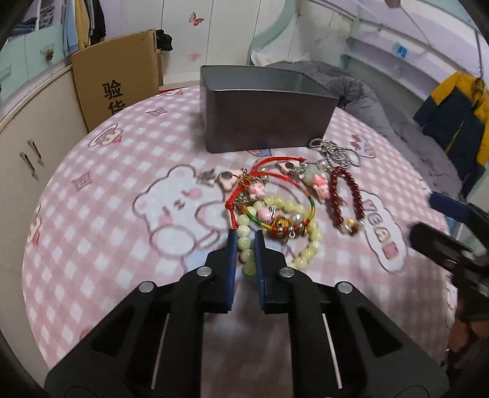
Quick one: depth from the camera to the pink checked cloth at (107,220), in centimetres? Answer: 12.2 cm
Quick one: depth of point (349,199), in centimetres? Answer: 17.0 cm
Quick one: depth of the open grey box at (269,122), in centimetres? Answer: 17.6 cm
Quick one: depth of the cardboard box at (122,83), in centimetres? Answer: 67.9 cm
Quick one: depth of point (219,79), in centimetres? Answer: 20.9 cm
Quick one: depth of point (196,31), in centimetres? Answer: 108.9 cm
